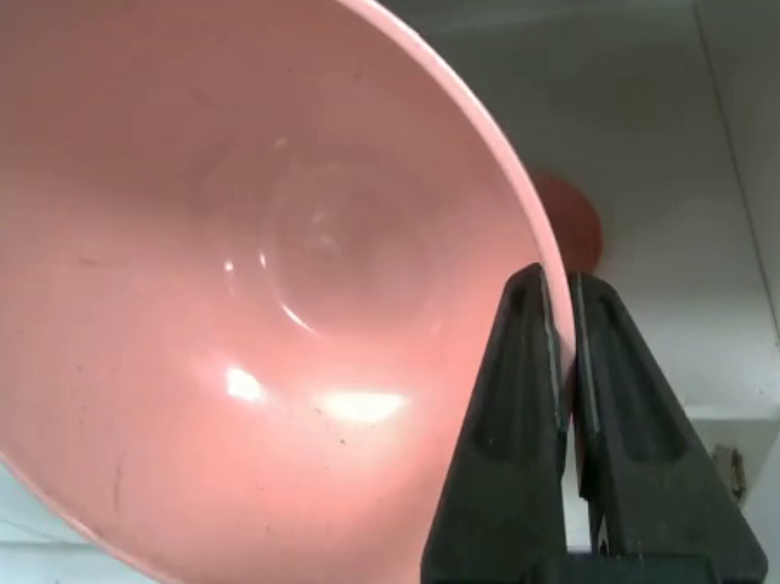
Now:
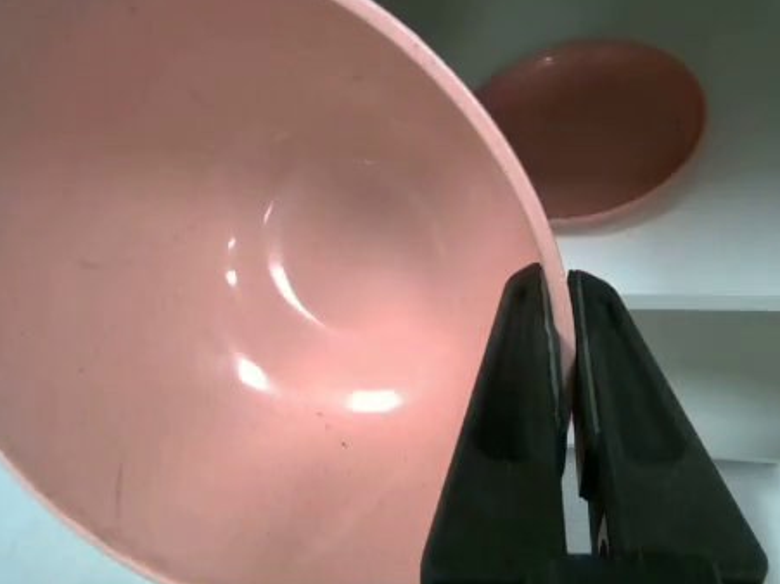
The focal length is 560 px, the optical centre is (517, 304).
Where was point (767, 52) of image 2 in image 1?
[657, 182]
